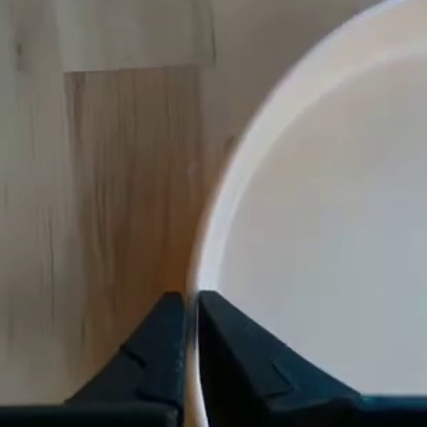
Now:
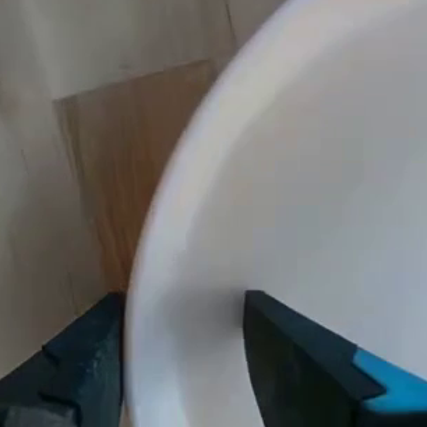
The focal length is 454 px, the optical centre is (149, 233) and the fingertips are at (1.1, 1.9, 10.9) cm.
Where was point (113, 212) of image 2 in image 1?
[98, 180]
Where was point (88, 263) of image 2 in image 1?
[69, 216]
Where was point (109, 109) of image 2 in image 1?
[109, 91]
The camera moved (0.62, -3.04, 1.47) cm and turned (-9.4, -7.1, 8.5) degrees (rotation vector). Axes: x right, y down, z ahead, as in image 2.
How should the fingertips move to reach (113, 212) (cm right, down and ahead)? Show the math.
Match in image 1: (98, 180)
Lens distortion: small
Without the rotation = (98, 180) rotated by (9.4, 7.1, -8.5) degrees = (141, 107)
Parallax in y = 107 - 212 = -105 px
Pixels from centre = 107 - 233 = -126 px
Depth = (focal length * move down - pixels from centre * move ahead) / parallax = (454 * (-3.04) - (-126) * 1.47) / (-105) = (-1380.16 - (-185.22)) / (-105) = -1194.94 / (-105) = 11.4 cm
Right of the camera = (x - centre x) * depth / focal length = (113 - 149) * 11.4 / 454 = -0.9 cm
Down from the camera = (y - centre y) * depth / focal length = (212 - 233) * 11.4 / 454 = -0.5 cm
From the fingertips = (right, down, depth) - fingertips = (-0.9, -0.5, 11.4) - (1.1, 1.9, 10.9) = (-2.0, -2.4, 0.5) cm
Between the fingers? no
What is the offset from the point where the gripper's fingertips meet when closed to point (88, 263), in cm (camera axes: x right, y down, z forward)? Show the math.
Match in image 1: (69, 216)
Lens distortion: small
Without the rotation = (69, 216) rotated by (9.4, 7.1, -8.5) degrees = (118, 149)
Parallax in y = 149 - 263 = -114 px
Pixels from centre = 149 - 233 = -84 px
Depth = (focal length * move down - pixels from centre * move ahead) / parallax = (454 * (-3.04) - (-84) * 1.47) / (-114) = (-1380.16 - (-123.48)) / (-114) = -1256.68 / (-114) = 11.0 cm
Right of the camera = (x - centre x) * depth / focal length = (88 - 149) * 11.0 / 454 = -1.5 cm
Down from the camera = (y - centre y) * depth / focal length = (263 - 233) * 11.0 / 454 = 0.7 cm
From the fingertips = (right, down, depth) - fingertips = (-1.5, 0.7, 11.0) - (1.1, 1.9, 10.9) = (-2.6, -1.2, 0.1) cm
Between the fingers? maybe
